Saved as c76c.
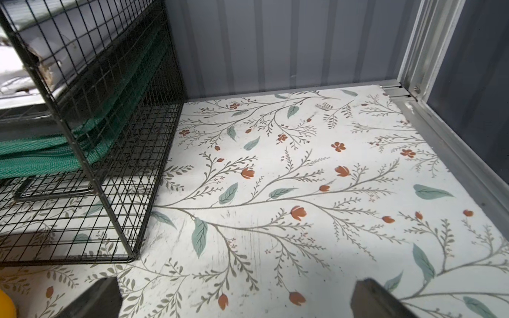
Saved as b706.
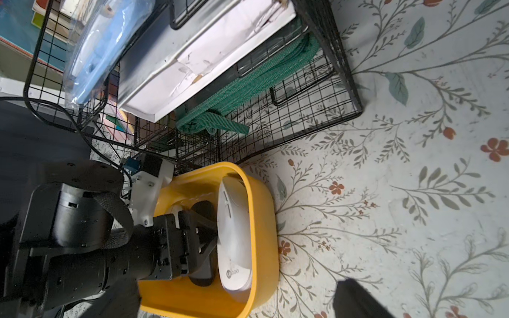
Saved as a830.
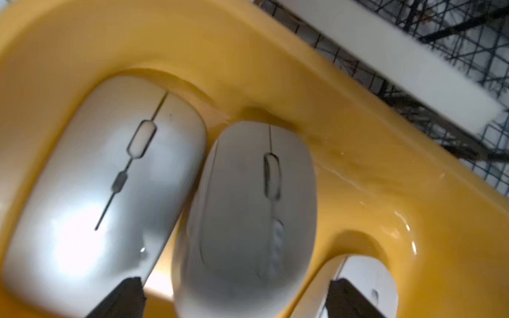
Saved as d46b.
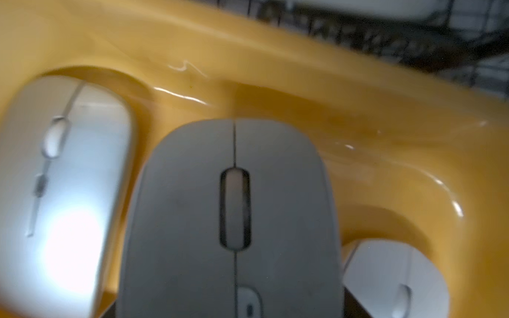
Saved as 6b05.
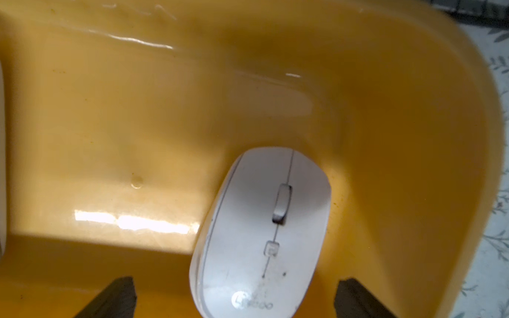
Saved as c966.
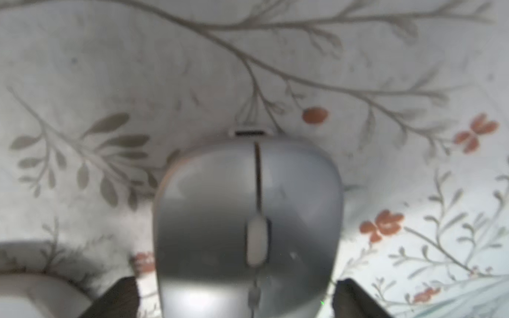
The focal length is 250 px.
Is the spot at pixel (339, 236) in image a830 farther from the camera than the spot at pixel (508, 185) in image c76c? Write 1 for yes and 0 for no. 0
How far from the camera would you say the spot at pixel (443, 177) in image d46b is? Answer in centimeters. approximately 12.4 centimeters
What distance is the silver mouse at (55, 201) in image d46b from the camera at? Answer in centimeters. approximately 9.3 centimeters
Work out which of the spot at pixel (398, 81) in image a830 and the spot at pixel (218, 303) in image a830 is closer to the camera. the spot at pixel (398, 81) in image a830
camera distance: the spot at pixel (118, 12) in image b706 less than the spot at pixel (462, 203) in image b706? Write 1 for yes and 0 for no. 1
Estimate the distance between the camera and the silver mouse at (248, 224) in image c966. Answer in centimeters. approximately 7.7 centimeters
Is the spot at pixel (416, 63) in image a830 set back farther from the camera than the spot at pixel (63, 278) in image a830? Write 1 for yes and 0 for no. 0
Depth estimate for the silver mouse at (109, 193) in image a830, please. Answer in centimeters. approximately 9.5 centimeters
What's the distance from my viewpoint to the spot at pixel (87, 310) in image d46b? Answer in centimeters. approximately 10.8 centimeters
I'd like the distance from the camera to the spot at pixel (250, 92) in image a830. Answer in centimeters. approximately 11.0 centimeters
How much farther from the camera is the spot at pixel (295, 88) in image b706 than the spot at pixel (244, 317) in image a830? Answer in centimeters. 22.8 centimeters
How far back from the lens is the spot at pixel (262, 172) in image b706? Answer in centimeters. approximately 34.9 centimeters
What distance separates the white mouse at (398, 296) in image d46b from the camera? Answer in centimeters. approximately 11.7 centimeters
